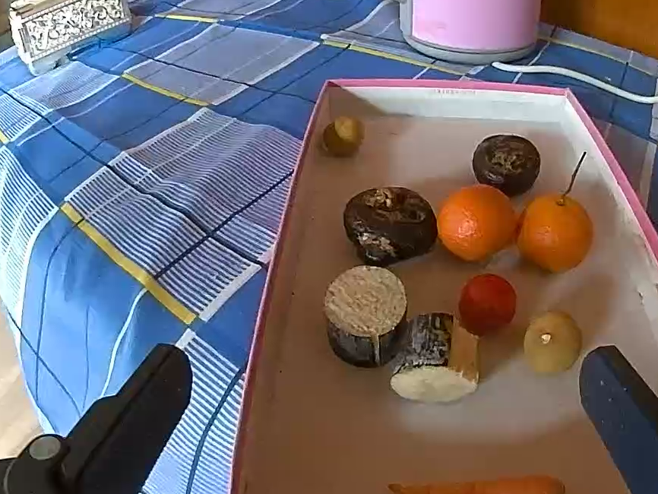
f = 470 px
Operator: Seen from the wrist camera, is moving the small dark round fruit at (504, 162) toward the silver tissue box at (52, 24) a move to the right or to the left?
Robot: left
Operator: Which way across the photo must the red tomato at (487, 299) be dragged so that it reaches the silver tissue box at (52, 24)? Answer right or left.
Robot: left
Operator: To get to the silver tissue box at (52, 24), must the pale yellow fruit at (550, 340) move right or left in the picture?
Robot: left
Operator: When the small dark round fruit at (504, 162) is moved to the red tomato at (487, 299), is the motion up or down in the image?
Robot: down
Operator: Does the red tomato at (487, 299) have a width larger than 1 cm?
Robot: yes
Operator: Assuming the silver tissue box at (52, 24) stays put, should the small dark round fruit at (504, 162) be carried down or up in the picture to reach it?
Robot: up
